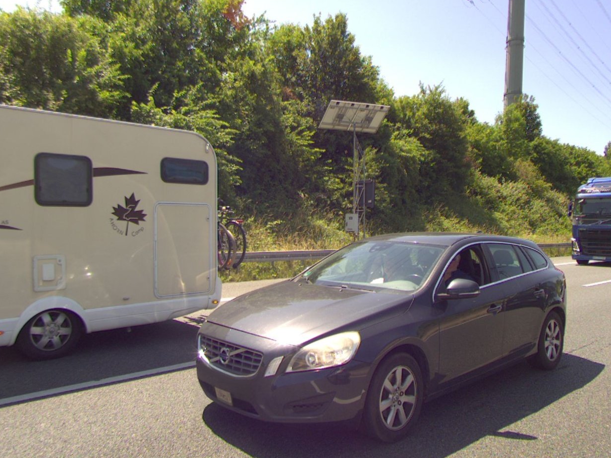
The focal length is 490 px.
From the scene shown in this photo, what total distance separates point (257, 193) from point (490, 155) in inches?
1174

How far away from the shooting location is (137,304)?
6.16 metres

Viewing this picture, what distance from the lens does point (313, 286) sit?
4190 mm

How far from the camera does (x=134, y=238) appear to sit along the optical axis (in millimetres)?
6151

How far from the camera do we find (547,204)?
137ft

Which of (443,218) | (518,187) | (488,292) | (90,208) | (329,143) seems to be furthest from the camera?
(518,187)

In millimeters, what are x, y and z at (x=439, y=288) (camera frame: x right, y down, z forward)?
(1322, 568, 4881)

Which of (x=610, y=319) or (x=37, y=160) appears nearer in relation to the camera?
(x=37, y=160)

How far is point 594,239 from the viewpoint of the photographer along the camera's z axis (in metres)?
21.9

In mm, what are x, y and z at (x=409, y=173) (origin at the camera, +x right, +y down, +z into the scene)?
(6364, -3277, 30272)

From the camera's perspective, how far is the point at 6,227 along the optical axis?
16.9 ft

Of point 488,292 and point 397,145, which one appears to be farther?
point 397,145

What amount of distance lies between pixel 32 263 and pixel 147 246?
1333mm

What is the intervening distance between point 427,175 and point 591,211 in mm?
12428

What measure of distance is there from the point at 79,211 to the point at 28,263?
2.54ft

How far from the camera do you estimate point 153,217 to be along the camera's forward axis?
20.6ft

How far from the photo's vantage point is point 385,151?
29664 mm

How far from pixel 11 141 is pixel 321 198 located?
757 inches

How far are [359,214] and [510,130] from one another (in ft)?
101

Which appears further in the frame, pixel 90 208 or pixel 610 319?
pixel 610 319

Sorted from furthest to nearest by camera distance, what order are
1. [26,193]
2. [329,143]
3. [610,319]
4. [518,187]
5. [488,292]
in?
[518,187], [329,143], [610,319], [26,193], [488,292]

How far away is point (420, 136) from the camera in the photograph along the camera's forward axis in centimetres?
3716

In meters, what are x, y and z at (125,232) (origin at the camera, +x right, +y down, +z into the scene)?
(-2.24, 0.04, 6.08)
